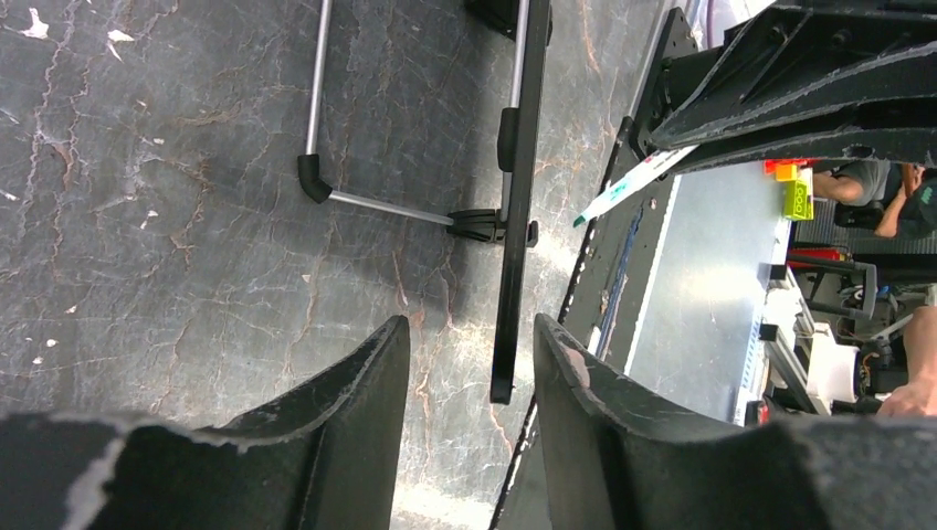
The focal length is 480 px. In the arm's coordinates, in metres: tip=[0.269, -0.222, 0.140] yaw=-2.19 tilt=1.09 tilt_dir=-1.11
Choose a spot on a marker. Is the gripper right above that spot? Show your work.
Marker: at (662, 160)
Going straight down, the gripper lands at: (470, 326)
Offset right in the picture ≈ 0.119 m
Offset up in the picture ≈ 0.070 m
Picture right, in the arm's axes = (cos(yaw), sin(yaw)) = (cos(-2.19), sin(-2.19)) = (-0.580, -0.814)
Picture up, in the arm's axes = (-sin(yaw), cos(yaw)) = (0.814, -0.580)
Move = offset right × picture right + offset up × picture up = 0.119 × (-0.580, -0.814) + 0.070 × (0.814, -0.580) = (-0.012, -0.137) m
New position = tip + move = (0.269, -0.222) + (-0.012, -0.137) = (0.257, -0.359) m
Length of the move = √((-0.012)² + (-0.137)²) = 0.138 m
Lined up (within 0.02 m)? 0.138 ≥ 0.02, so no
